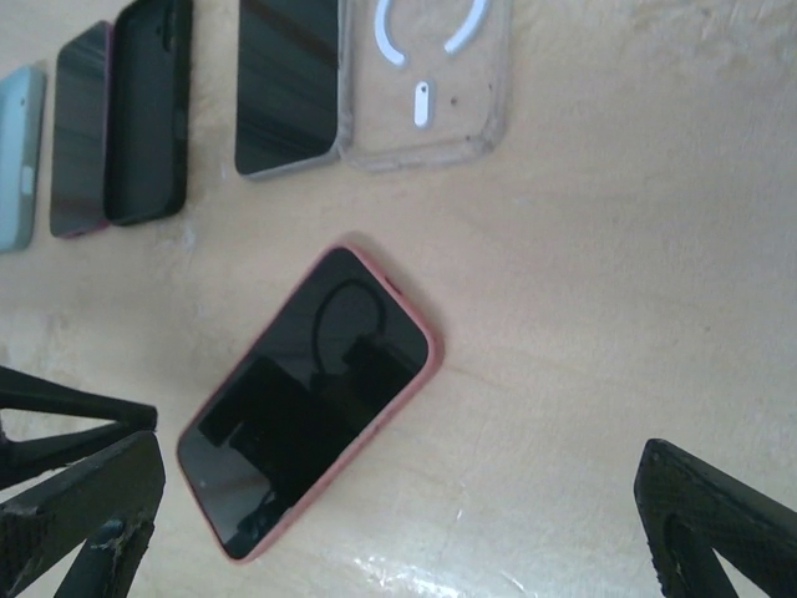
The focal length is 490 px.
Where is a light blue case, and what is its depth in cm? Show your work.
Location: (23, 86)
Endpoints: (23, 67), (23, 248)
Apparent size = 248 - 67 = 181 px
Real size ≈ 15.2 cm
Depth = focal length * real size / apparent size = 490 * 15.2 / 181 = 41.1 cm
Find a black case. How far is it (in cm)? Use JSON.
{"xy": [151, 62], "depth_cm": 31.4}
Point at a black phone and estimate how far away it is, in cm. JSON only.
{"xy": [289, 37], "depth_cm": 24.8}
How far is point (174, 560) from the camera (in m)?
0.263
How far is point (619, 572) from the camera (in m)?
0.157
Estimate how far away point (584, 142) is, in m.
0.176
